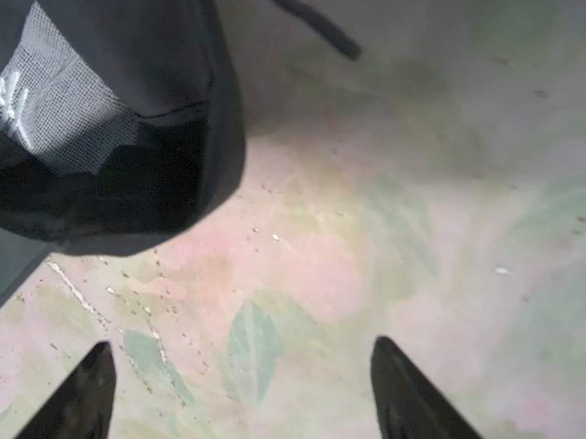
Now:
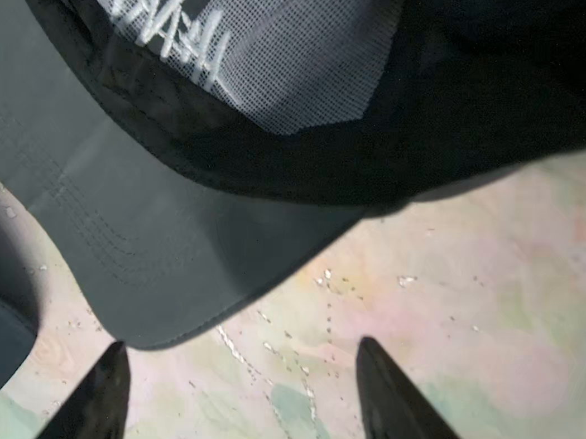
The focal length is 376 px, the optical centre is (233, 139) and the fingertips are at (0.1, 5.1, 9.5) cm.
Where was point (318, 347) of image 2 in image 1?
[152, 283]
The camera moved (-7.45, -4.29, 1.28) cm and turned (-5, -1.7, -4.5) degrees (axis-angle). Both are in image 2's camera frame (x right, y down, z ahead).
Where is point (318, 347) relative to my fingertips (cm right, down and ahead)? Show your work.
Same point in image 1: (152, 283)
Lens distortion: small
Corrected for the turn = (152, 283) rotated by (5, 1.7, 4.5) degrees = (156, 240)
Disparity in x = 156 - 318 = -162 px
Pixels from centre = 156 - 233 = -77 px
Depth = (focal length × move right - pixels from centre × move ahead) / disparity = (376 × (-7.45) - (-77) × 1.28) / (-162) = (-2801.2 - (-98.56)) / (-162) = -2702.64 / (-162) = 16.7 cm
Right of the camera ≈ 3.7 cm
Down from the camera ≈ 8.6 cm
Offset = (right, down, depth) - fingertips = (3.7, 8.6, 16.7) - (0.1, 5.1, 9.5) = (3.6, 3.5, 7.2) cm
Would the fingertips close on that exact spot? no
